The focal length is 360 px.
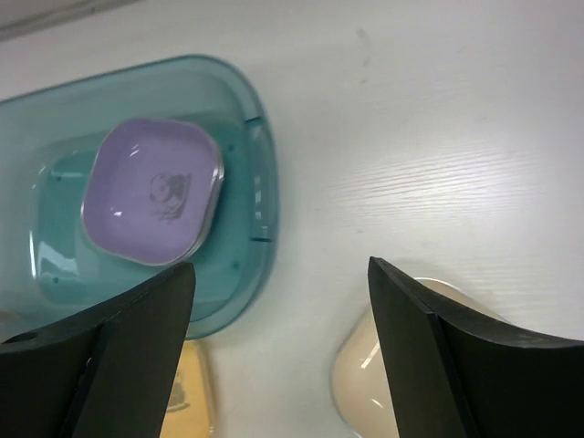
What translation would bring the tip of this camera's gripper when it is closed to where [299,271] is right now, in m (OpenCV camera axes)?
(0.011, 0.030, 0.206)

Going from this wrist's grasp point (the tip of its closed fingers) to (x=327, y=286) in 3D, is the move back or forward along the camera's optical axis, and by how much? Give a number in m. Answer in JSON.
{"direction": "forward", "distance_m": 0.197}

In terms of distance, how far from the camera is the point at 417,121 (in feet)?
1.142

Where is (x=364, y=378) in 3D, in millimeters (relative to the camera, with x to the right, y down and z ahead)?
(64, 141, 324)

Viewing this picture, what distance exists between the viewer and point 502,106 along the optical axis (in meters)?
0.330

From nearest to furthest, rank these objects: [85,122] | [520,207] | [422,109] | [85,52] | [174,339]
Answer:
[174,339] < [520,207] < [422,109] < [85,122] < [85,52]

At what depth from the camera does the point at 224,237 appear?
380mm

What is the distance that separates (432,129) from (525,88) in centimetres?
8.9

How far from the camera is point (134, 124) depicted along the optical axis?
38.4 cm

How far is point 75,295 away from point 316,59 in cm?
38.4

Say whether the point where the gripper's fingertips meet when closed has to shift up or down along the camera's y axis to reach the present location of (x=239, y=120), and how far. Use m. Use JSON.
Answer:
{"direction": "up", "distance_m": 0.108}

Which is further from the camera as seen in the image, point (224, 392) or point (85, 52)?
point (85, 52)

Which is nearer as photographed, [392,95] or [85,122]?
[392,95]

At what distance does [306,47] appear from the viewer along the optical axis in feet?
1.285

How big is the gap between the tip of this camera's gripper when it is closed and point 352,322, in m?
0.209

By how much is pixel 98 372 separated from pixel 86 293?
39.6 cm

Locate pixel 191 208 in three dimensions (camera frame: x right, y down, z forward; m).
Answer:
(-0.109, -0.014, 0.382)

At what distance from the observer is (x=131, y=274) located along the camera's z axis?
0.403m

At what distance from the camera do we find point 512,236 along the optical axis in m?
0.311

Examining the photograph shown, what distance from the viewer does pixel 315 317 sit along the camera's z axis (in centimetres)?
34.5

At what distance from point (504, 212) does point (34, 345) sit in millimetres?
344

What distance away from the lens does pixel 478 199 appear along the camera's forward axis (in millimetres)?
323

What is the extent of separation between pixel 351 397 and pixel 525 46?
36.2 centimetres

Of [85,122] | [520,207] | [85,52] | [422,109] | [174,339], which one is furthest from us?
[85,52]

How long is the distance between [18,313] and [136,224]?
0.612ft

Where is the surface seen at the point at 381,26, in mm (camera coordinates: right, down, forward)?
(92, -203, 373)
